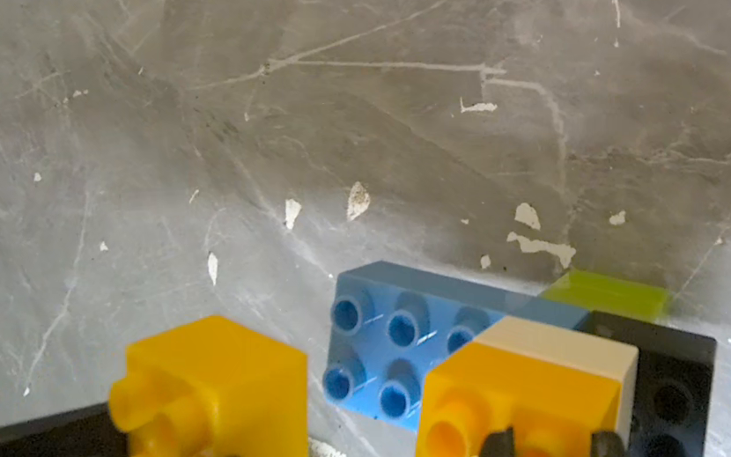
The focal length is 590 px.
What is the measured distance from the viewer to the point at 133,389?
13.6cm

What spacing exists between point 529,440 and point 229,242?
16.7cm

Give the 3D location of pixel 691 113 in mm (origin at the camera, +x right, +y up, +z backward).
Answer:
(90, 29, -145)

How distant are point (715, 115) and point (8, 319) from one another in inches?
11.31

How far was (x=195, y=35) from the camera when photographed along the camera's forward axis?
0.774 feet

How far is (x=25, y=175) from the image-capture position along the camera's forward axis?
0.289 metres

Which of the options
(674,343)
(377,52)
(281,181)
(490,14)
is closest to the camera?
(674,343)

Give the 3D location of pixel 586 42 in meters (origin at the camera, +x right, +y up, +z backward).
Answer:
(0.064, 0.050, -0.159)

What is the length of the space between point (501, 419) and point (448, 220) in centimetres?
10.2

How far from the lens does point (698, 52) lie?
0.142m

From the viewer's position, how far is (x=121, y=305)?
0.882ft

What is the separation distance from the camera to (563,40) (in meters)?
0.163

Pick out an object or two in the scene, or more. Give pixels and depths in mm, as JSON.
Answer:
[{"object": "yellow square", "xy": [474, 402], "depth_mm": 95}]

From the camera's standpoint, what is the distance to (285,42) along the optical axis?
0.707 ft

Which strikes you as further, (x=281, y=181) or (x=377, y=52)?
(x=281, y=181)

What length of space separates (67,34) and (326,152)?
0.126 meters

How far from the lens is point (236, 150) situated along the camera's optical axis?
9.13 inches

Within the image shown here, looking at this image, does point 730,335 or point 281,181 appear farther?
point 281,181
